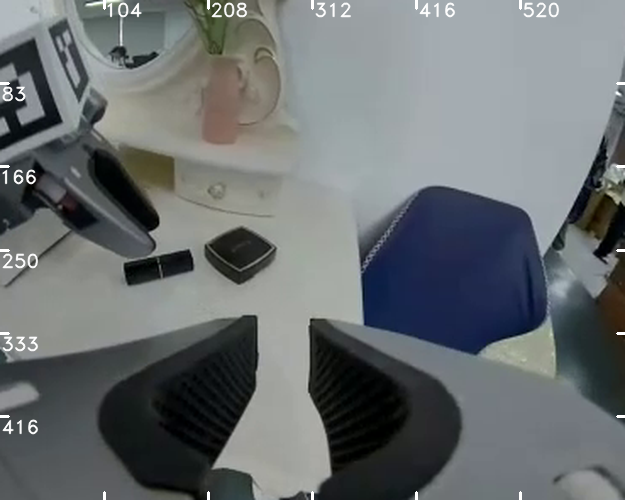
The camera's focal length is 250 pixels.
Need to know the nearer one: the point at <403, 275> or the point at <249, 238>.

the point at <249, 238>

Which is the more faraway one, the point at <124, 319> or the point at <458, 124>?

the point at <458, 124>

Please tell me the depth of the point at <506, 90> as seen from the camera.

about 14.0 inches

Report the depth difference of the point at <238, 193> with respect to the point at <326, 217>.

about -2.3 inches

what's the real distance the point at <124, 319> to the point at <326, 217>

about 12.0 inches

